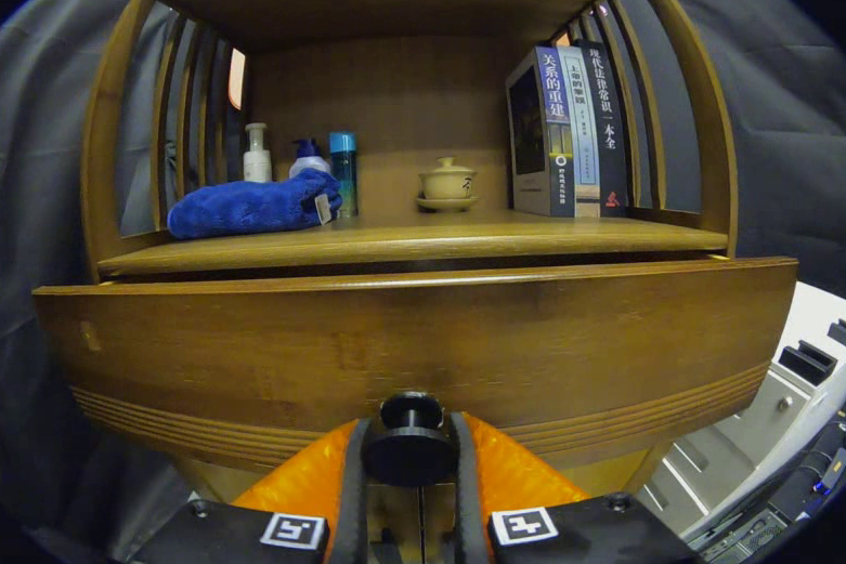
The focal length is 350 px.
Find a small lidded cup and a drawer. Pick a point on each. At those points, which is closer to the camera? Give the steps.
Small lidded cup: pixel (447, 181), depth ≈ 46.8 cm
Drawer: pixel (411, 346), depth ≈ 16.5 cm
Depths: 16.5 < 46.8
Answer: drawer
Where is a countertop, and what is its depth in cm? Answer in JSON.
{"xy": [411, 243], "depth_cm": 22.4}
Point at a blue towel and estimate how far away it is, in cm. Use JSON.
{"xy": [250, 205], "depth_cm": 32.3}
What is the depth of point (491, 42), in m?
0.491
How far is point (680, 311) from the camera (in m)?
0.161
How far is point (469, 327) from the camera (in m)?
0.162
